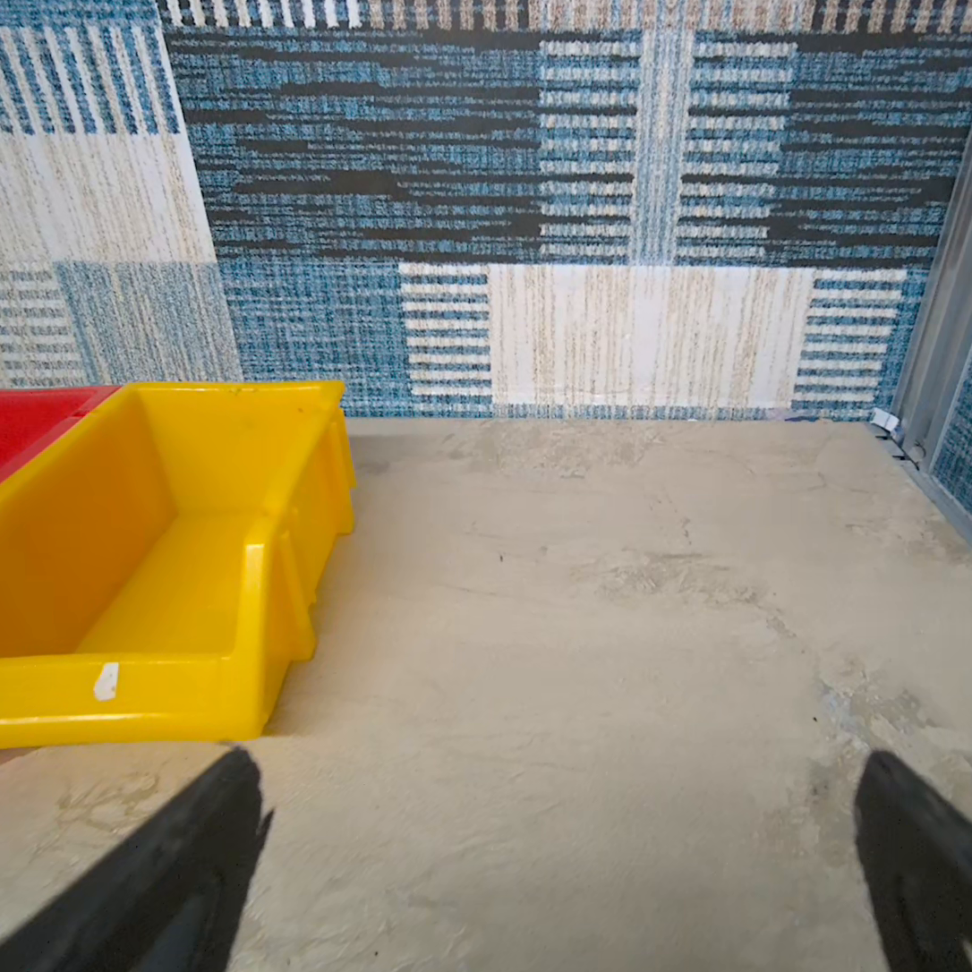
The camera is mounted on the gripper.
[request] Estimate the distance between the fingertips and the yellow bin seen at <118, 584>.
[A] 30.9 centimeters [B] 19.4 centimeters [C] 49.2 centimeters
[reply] A
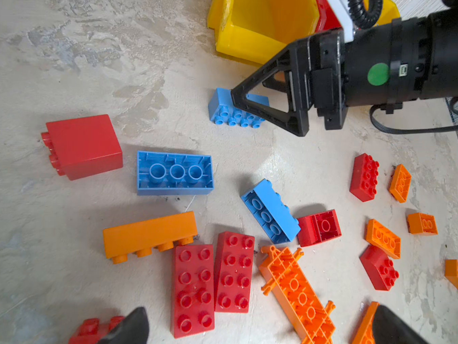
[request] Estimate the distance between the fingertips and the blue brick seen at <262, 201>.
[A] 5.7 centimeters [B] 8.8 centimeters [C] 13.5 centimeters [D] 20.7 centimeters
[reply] C
